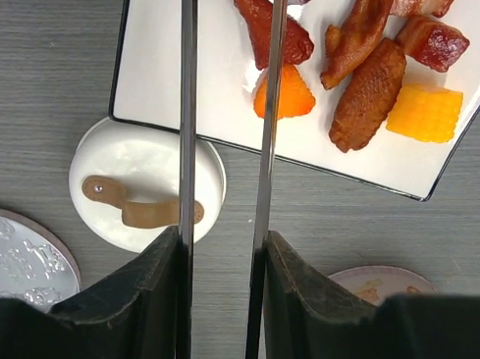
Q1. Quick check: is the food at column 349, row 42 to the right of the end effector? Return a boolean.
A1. true

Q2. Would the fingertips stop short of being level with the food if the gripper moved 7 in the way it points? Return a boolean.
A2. false

